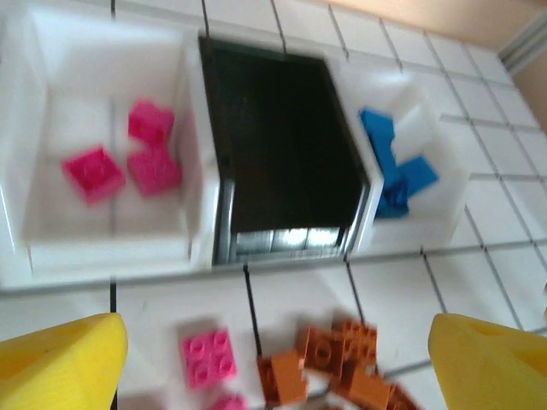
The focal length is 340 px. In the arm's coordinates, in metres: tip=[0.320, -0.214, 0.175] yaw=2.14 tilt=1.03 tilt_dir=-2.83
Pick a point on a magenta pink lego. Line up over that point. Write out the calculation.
Magenta pink lego: pixel (208, 354)
Where the gripper would land: (179, 369)
Gap right in the picture ≈ 0.015 m
Gap up in the picture ≈ 0.008 m
Picture right, in the arm's axes = (cos(yaw), sin(yaw)) = (cos(2.14), sin(2.14)) = (-0.539, 0.842)
Picture up, in the arm's axes = (-sin(yaw), cos(yaw)) = (-0.842, -0.539)
Move = gap right × picture right + gap up × picture up = 0.015 × (-0.539, 0.842) + 0.008 × (-0.842, -0.539) = (-0.015, 0.008) m
Target = tip + move = (0.320, -0.214) + (-0.015, 0.008) = (0.305, -0.206) m
Length of the move = √((-0.015)² + 0.008²) = 0.017 m
Lined up already (within 0.02 m)? 0.017 < 0.02, so yes
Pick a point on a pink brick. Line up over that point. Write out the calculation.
Pink brick: pixel (156, 174)
Where the gripper would land: (179, 369)
Gap right in the picture ≈ -0.038 m
Gap up in the picture ≈ 0.134 m
Picture right, in the arm's axes = (cos(yaw), sin(yaw)) = (cos(2.14), sin(2.14)) = (-0.539, 0.842)
Picture up, in the arm's axes = (-sin(yaw), cos(yaw)) = (-0.842, -0.539)
Move = gap right × picture right + gap up × picture up = -0.038 × (-0.539, 0.842) + 0.134 × (-0.842, -0.539) = (-0.092, -0.104) m
Target = tip + move = (0.320, -0.214) + (-0.092, -0.104) = (0.228, -0.318) m
Length of the move = √((-0.092)² + (-0.104)²) = 0.139 m
Lined up already (within 0.02 m)? 0.139 ≥ 0.02, so no
